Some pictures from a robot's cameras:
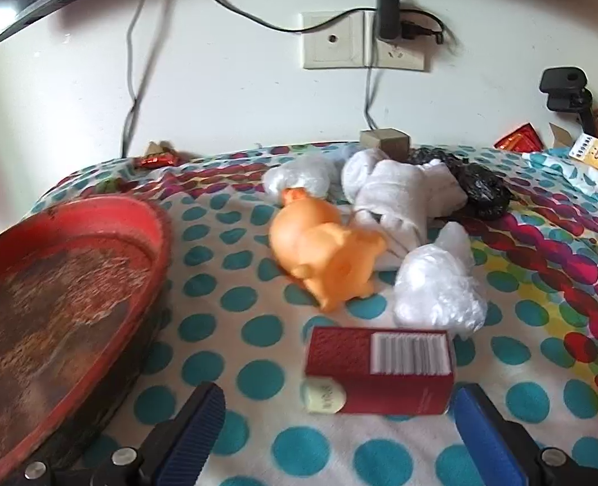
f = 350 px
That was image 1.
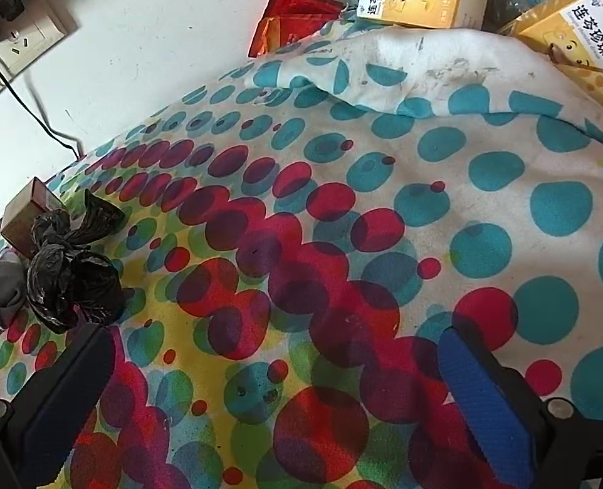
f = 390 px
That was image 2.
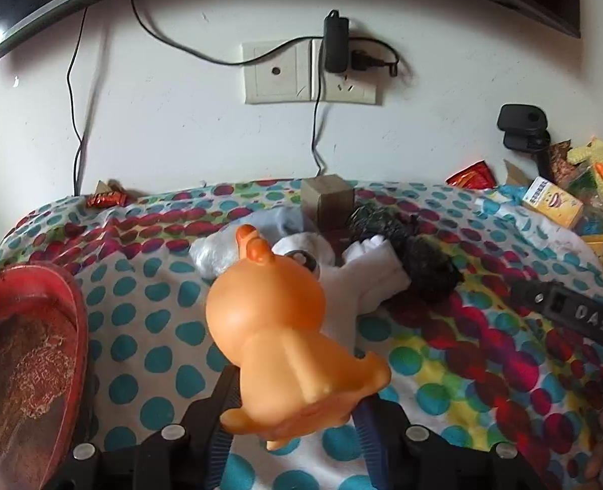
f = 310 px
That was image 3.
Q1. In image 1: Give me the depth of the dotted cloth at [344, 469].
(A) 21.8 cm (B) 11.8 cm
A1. (B) 11.8 cm

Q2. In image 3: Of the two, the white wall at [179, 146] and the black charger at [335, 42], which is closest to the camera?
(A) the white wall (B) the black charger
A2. (B) the black charger

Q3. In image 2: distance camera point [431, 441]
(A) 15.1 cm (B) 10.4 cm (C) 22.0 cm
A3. (B) 10.4 cm

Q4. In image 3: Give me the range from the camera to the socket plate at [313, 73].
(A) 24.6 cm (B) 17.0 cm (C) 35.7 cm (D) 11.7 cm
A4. (C) 35.7 cm

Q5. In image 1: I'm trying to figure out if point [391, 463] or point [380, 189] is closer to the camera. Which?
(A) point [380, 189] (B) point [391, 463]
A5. (B) point [391, 463]

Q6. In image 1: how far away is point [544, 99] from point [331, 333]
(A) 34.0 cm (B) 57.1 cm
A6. (B) 57.1 cm

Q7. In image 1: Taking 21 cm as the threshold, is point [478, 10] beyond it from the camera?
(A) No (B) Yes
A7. (B) Yes

